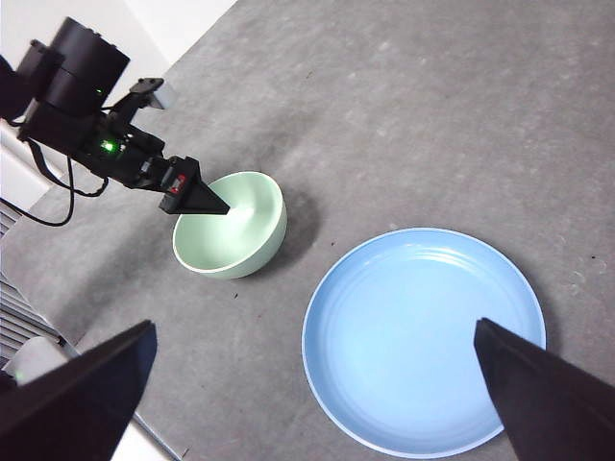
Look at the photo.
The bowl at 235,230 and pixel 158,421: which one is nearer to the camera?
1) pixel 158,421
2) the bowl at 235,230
1
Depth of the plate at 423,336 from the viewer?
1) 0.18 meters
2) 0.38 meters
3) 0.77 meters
2
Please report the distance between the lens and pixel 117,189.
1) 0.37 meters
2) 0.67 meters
2
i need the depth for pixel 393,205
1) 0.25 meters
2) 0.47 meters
2
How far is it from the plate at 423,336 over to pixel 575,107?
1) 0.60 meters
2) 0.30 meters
2
